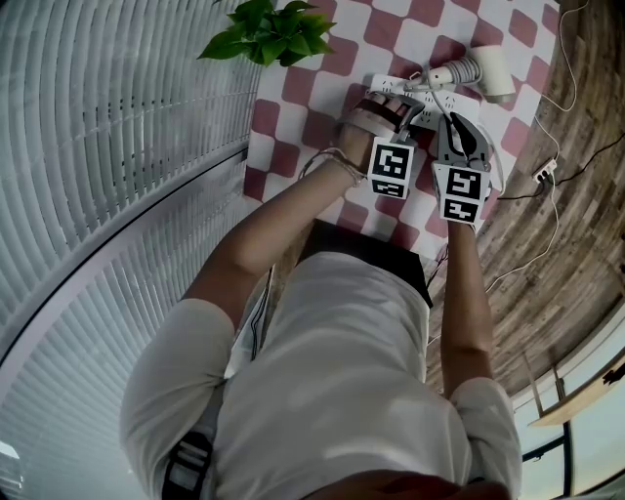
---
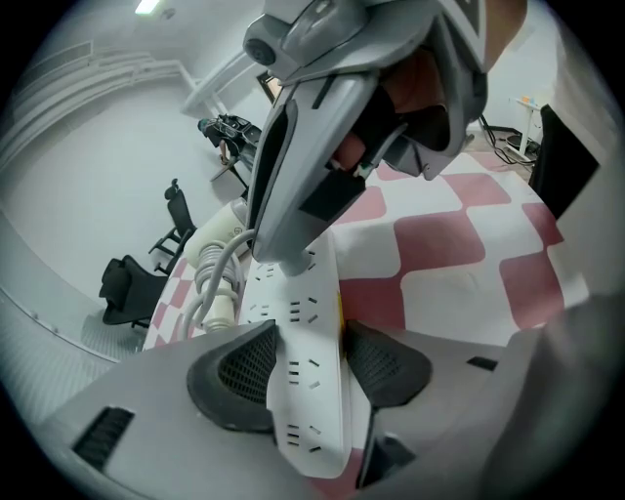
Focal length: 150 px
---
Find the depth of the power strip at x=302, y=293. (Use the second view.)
approx. 11.3 centimeters
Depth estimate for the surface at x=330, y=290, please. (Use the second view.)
approx. 10.7 centimeters
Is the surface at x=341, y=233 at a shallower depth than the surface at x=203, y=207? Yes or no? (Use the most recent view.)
yes
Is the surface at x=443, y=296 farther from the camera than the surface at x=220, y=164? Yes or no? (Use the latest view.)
no
